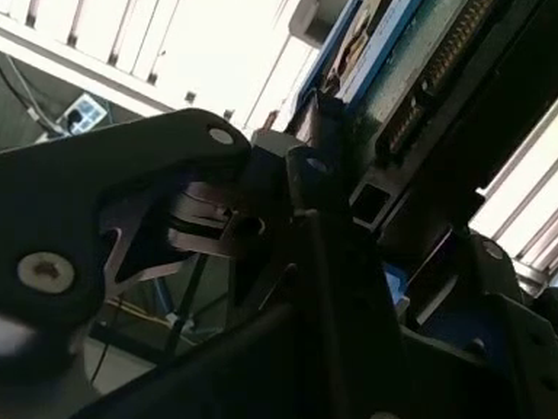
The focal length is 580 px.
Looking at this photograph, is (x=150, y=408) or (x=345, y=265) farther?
(x=345, y=265)

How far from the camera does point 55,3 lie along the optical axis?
0.541m

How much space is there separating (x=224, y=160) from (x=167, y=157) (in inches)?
0.43

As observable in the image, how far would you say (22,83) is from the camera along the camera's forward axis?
1534mm

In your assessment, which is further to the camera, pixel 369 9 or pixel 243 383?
pixel 369 9

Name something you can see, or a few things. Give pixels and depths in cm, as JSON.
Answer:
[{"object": "disk", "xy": [458, 5], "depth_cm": 11.5}]

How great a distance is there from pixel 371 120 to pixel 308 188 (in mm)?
37

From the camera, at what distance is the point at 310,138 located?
143 millimetres

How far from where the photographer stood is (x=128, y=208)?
0.094 metres

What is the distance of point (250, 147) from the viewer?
11.5cm

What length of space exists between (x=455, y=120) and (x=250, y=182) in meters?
0.044

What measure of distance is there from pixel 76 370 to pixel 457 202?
0.278 ft

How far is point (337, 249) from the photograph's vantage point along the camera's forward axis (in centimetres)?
9.2

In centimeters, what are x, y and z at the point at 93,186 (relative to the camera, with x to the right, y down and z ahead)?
(-2.7, -0.3, 8.7)

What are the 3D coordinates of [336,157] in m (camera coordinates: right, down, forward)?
(0.013, -0.012, 0.132)

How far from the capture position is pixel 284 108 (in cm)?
56.3

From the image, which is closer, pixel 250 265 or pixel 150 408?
pixel 150 408

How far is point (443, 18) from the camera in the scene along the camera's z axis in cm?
12.1
